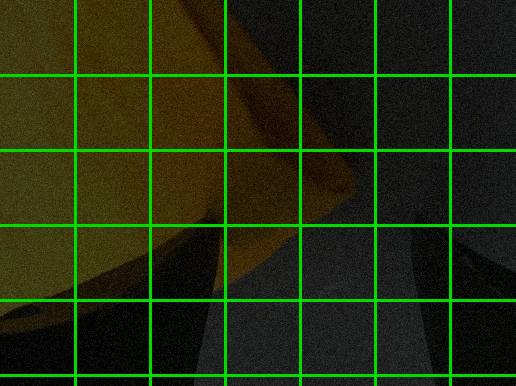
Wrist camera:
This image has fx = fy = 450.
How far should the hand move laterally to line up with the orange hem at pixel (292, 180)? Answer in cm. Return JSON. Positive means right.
{"right_cm": -0.7}

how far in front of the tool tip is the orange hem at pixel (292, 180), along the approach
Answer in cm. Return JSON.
{"answer_cm": 1.0}

